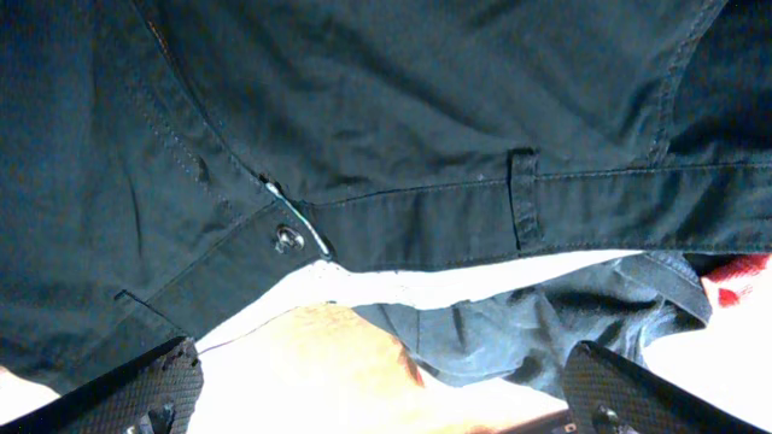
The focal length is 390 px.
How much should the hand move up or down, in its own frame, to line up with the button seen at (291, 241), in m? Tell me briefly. Move the gripper 0.029 metres down.
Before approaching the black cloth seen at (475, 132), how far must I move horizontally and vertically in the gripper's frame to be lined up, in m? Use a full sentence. It's 0.046 metres right and 0.028 metres up in the gripper's frame.
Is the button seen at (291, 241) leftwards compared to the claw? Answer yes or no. Yes.
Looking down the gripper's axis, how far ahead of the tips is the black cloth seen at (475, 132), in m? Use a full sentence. Measured along the approach axis, the fingertips are short of the black cloth seen at (475, 132) by 0.124 metres.
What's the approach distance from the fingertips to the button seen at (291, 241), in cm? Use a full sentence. Measured along the approach axis, the fingertips are short of the button seen at (291, 241) by 11.4 centimetres.
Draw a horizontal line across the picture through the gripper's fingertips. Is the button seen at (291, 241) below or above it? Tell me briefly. In the picture, the button seen at (291, 241) is above the gripper's fingertips.
